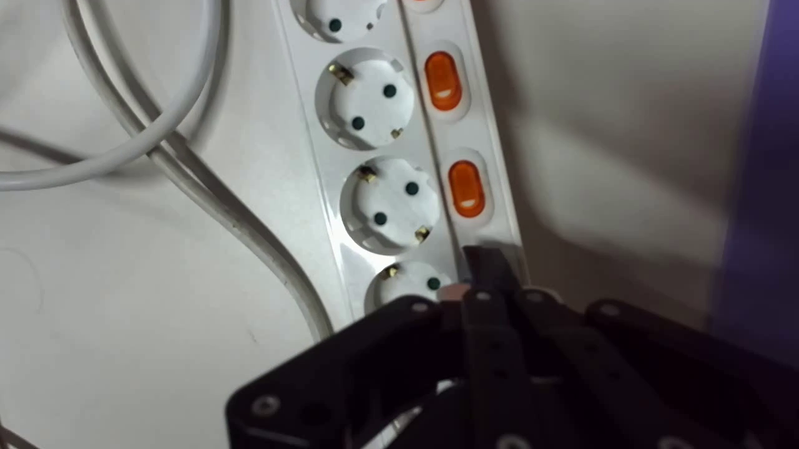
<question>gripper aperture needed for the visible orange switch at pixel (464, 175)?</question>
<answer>0.012 m.</answer>
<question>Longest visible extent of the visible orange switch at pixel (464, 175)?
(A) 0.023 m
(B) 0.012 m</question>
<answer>A</answer>
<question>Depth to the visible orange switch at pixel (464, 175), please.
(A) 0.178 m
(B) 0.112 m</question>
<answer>A</answer>
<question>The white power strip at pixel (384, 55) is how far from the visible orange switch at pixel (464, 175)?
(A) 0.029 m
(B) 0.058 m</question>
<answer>B</answer>
